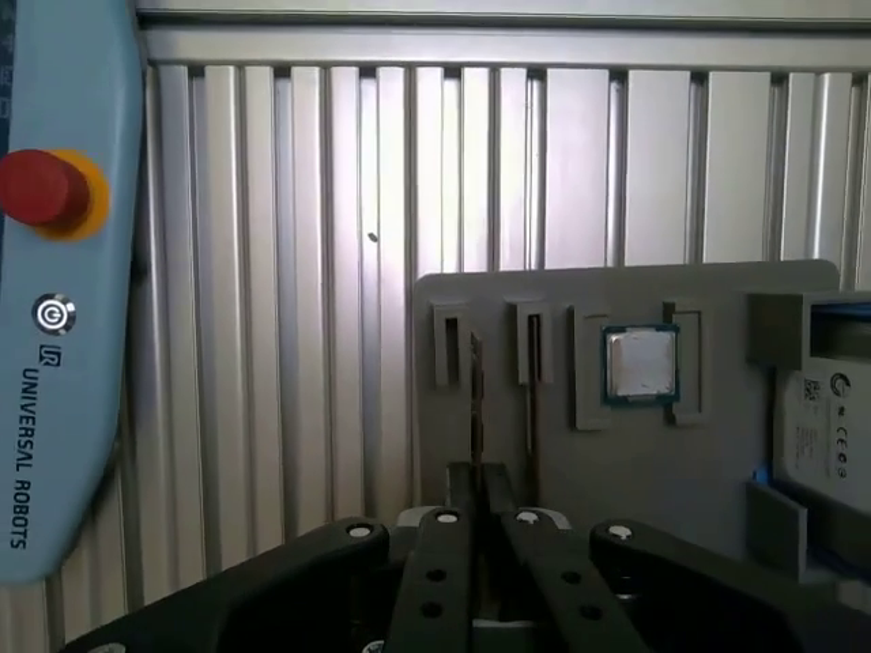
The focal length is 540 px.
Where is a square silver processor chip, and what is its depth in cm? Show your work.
Position in the image: (640, 365)
Edge pixels: (641, 325), (641, 402)
Size in pixels = 402 - 325 = 77 px
Real size: about 3.5 cm
Depth = focal length * real size / size in pixels = 540 * 3.5 / 77 = 24.5 cm
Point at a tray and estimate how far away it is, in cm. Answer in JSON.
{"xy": [545, 450], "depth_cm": 25.7}
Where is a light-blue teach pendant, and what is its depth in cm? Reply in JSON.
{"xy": [61, 272], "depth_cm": 22.1}
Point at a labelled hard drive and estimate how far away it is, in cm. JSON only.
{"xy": [824, 423], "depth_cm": 22.4}
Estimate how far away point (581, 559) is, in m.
0.099
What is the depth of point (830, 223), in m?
0.262
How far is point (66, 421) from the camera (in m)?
0.226
